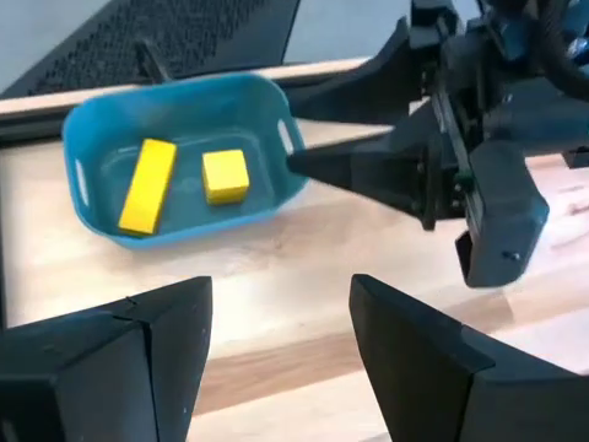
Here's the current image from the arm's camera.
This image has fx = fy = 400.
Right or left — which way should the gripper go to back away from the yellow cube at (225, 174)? Right.
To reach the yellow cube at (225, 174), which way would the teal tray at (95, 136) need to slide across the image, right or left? Right.
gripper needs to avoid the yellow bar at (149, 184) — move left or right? Right.
